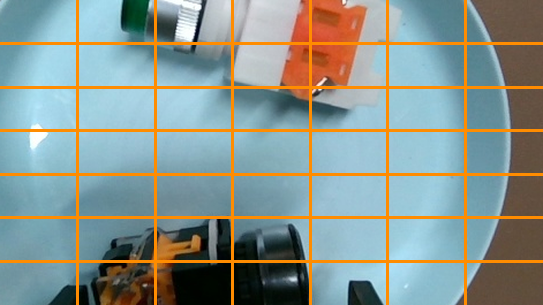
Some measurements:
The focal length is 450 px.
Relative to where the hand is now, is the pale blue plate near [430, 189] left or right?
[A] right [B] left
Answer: A
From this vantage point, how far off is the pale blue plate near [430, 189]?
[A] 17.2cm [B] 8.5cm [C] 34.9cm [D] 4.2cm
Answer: A
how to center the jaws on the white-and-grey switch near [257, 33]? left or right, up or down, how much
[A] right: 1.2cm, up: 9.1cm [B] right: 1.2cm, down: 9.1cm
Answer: A
